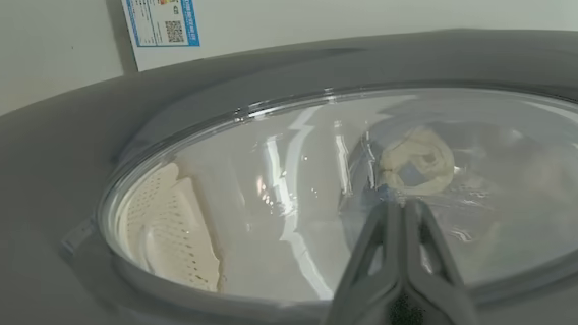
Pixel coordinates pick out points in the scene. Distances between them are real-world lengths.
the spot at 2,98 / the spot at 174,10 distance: 19.8 cm.
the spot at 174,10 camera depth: 61.7 cm.
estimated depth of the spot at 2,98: 55.9 cm.
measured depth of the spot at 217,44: 59.7 cm.
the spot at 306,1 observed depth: 51.1 cm.
